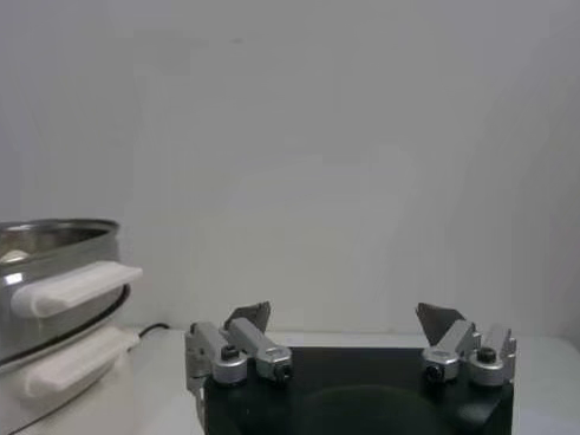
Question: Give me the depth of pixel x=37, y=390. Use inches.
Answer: 11.5in

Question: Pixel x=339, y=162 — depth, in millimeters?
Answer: 581mm

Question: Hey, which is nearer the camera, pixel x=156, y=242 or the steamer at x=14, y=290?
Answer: the steamer at x=14, y=290

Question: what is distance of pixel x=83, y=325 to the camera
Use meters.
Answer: 0.342m

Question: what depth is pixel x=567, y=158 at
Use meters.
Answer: 0.504m

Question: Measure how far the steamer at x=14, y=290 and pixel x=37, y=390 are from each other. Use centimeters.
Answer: 7.3cm

